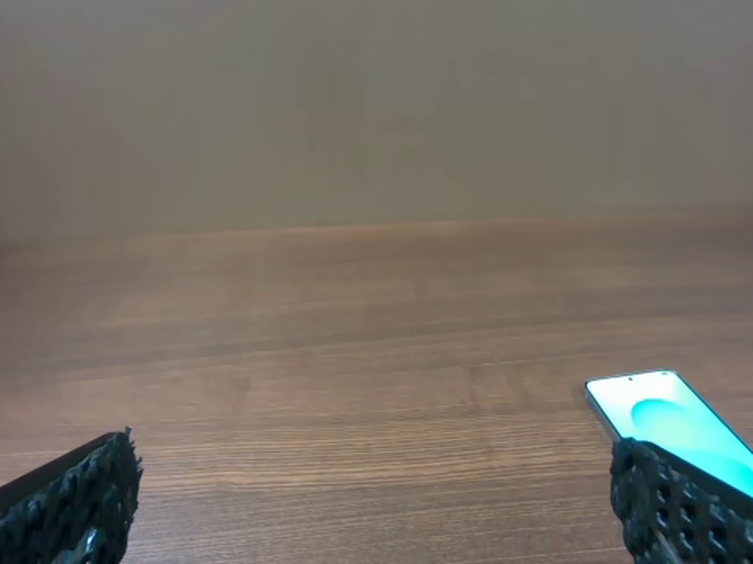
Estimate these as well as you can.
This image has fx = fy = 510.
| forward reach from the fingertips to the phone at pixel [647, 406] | 189 millimetres |
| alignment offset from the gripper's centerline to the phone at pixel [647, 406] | Right 170 millimetres, down 144 millimetres |
